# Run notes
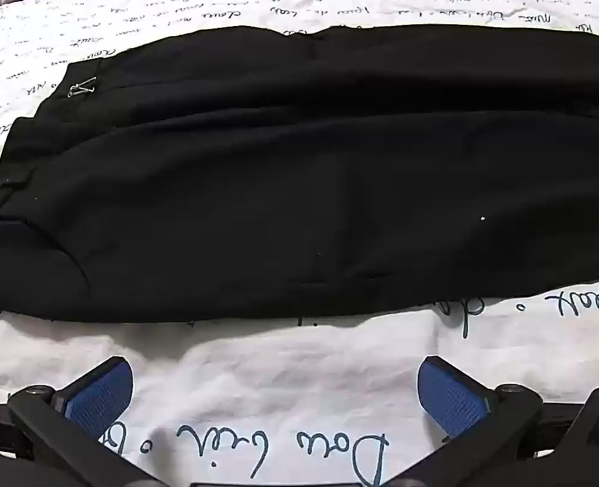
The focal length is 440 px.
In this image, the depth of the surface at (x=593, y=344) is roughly 16 centimetres.
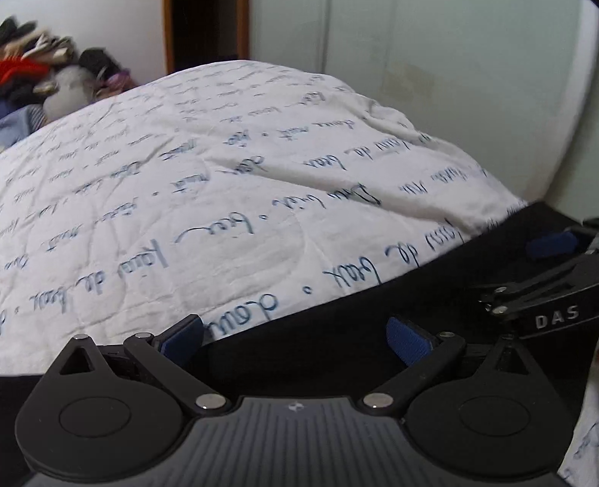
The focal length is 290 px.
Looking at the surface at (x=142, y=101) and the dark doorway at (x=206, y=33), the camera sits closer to the surface at (x=142, y=101).
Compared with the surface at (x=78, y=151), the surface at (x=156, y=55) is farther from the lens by 155 centimetres.
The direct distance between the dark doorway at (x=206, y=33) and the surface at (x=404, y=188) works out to 380 centimetres.
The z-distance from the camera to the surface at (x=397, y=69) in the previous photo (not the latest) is 30 centimetres.
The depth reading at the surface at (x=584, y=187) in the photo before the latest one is 22 centimetres.
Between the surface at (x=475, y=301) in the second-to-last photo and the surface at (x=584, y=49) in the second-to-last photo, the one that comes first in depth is the surface at (x=475, y=301) in the second-to-last photo.
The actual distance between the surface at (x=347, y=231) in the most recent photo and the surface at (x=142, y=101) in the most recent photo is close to 44 centimetres.
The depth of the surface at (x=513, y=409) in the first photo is 8 centimetres.
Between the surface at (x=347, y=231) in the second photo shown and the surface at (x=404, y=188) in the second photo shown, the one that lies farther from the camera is the surface at (x=404, y=188) in the second photo shown.
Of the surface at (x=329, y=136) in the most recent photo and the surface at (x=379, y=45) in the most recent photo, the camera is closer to the surface at (x=329, y=136) in the most recent photo.
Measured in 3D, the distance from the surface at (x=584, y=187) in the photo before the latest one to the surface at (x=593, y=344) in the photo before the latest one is 10 centimetres.
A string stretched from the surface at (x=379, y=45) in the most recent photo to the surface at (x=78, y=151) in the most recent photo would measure 68 centimetres.
